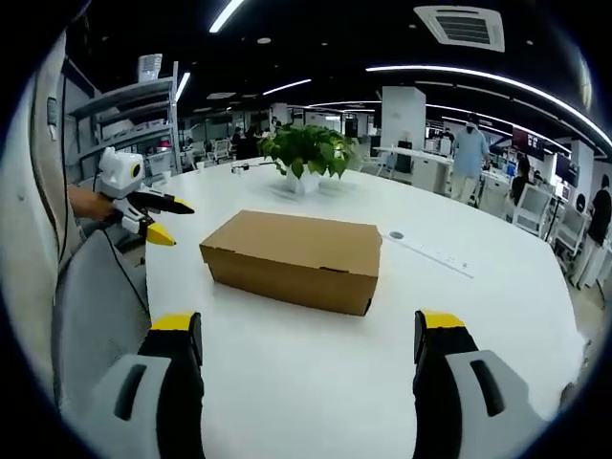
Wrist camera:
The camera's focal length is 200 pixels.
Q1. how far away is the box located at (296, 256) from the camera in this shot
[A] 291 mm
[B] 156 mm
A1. A

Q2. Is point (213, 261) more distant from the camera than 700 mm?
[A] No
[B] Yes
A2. A

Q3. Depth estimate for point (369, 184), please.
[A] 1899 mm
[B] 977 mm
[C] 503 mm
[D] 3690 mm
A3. B

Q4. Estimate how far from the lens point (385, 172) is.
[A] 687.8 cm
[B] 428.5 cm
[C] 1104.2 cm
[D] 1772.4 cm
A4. B

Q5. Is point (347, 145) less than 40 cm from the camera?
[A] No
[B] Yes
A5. A

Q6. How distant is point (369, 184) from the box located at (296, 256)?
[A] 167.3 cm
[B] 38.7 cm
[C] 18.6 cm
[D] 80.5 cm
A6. D

